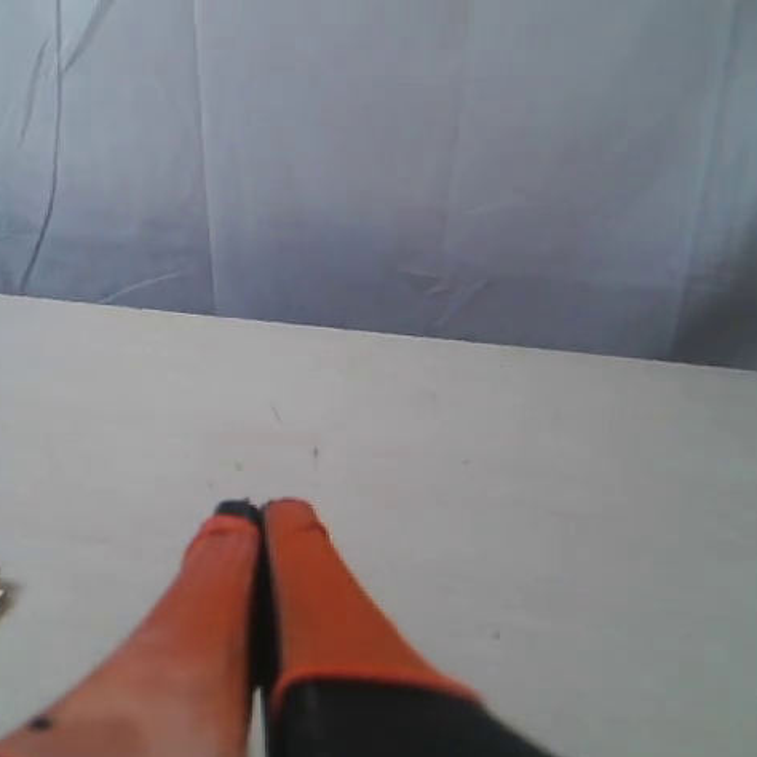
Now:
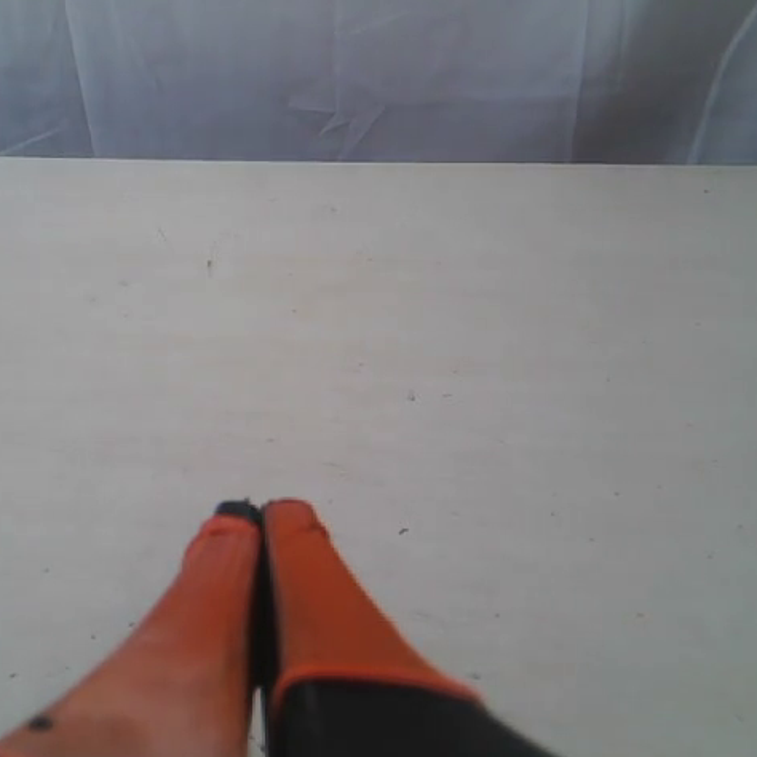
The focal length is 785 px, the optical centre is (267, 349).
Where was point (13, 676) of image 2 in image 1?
out of view
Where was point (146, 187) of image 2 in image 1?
[262, 356]
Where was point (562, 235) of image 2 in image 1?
[657, 455]
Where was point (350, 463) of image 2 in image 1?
hidden
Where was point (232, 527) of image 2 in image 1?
on the gripper
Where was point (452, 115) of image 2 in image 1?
[556, 295]
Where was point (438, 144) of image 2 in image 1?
[540, 318]
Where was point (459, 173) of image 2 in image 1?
[558, 366]
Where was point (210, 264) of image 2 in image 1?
[316, 454]
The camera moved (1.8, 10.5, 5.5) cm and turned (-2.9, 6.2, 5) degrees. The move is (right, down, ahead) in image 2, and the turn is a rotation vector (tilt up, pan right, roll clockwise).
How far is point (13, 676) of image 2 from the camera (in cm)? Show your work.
Same point in image 1: out of view, so can't triangulate
Depth ≈ 28.7 cm
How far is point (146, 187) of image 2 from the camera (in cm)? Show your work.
Same point in image 1: (262, 356)
Lens distortion: small
Corrected for the turn = (262, 356) rotated by (2.9, -6.2, -5) degrees = (176, 320)
Parallax in y = 320 - 187 = 133 px
Pixels from centre = 320 - 349 = -29 px
Depth = (focal length · move down - pixels from centre · move ahead) / parallax = (785 · 10.5 - (-29) · 5.5) / 133 = (8242.5 - (-159.5)) / 133 = 8402 / 133 = 63.2 cm
